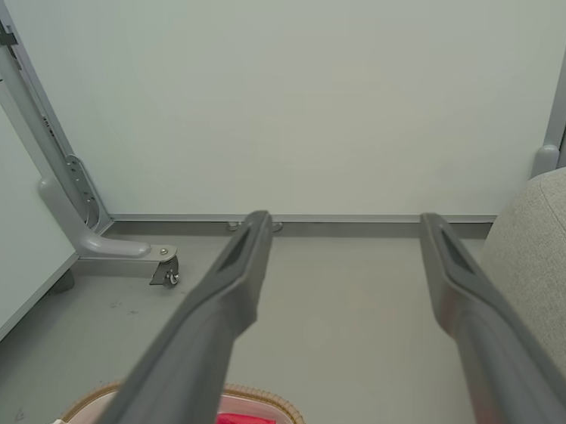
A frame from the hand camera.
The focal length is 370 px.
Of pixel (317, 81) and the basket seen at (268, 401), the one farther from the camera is pixel (317, 81).
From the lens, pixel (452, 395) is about 20.6 inches away.
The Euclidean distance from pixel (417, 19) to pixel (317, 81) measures 7.6 inches.
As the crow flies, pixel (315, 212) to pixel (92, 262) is 20.0 inches.
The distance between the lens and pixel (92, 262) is 34.7 inches.
